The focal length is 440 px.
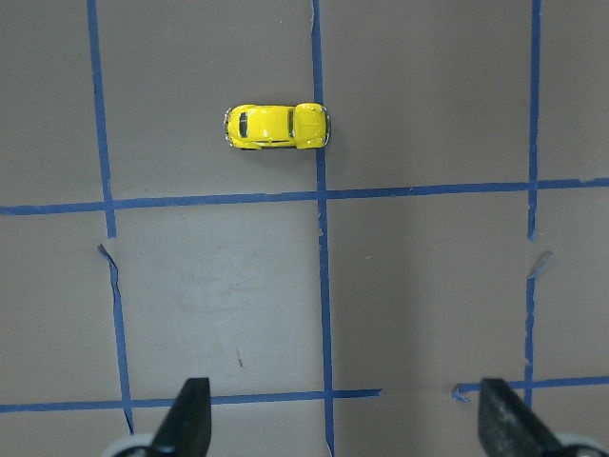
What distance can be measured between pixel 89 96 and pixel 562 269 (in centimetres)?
57.5

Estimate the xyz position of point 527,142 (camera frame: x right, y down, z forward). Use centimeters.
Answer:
(25.0, -10.0, 50.0)

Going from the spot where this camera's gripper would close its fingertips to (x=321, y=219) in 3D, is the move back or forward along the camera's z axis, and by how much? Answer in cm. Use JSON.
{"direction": "forward", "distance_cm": 34.7}

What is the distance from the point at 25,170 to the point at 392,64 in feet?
1.401

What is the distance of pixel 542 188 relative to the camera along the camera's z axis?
0.506 meters

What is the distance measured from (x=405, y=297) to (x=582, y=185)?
240 millimetres

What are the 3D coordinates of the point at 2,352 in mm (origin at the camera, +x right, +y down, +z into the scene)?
(-359, 144, 517)

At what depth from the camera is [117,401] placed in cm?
52.7

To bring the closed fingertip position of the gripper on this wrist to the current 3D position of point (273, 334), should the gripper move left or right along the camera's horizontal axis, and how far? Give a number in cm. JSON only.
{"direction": "left", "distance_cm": 5.2}

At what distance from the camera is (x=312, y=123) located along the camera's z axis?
0.466 m

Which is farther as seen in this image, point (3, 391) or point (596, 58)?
point (3, 391)

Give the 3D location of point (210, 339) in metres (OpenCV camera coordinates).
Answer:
(-0.114, 0.129, 0.520)

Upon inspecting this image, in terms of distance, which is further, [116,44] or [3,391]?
[3,391]

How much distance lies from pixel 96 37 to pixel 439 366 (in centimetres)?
54.0

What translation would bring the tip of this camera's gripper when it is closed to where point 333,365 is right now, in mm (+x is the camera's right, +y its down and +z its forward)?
(19, 103, 366)

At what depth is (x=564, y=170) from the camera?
0.504 m

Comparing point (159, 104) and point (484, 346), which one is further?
point (484, 346)

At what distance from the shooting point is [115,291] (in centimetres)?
51.2

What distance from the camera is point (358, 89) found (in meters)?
0.491

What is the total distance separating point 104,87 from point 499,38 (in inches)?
17.26

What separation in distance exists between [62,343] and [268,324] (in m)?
0.244

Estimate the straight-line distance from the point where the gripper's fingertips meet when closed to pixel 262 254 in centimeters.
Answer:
35.7

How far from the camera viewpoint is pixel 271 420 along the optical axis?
21.01 inches

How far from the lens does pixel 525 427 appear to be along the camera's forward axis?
11.4 cm

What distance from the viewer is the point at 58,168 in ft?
1.621
